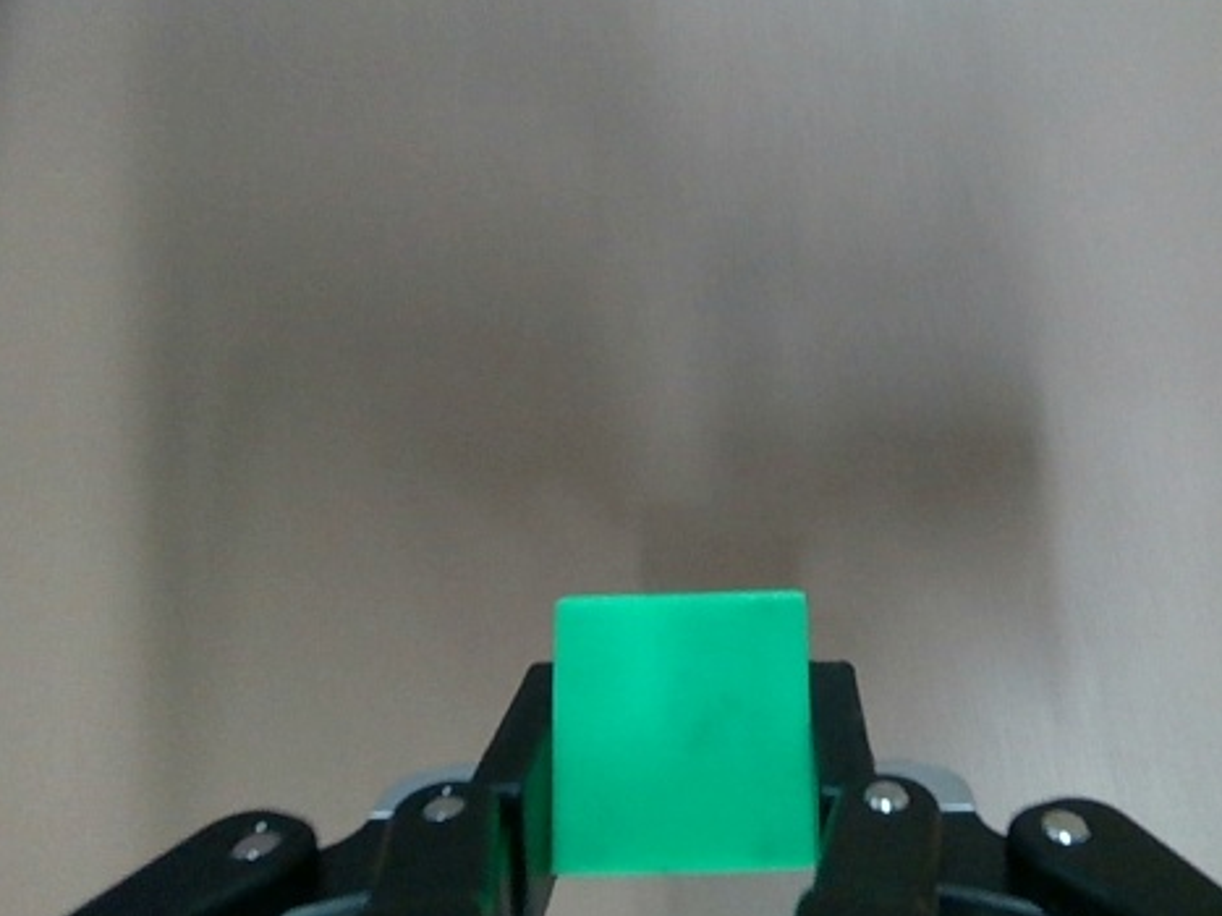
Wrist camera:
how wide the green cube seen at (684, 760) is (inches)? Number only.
1.3
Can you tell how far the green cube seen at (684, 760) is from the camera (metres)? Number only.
0.128
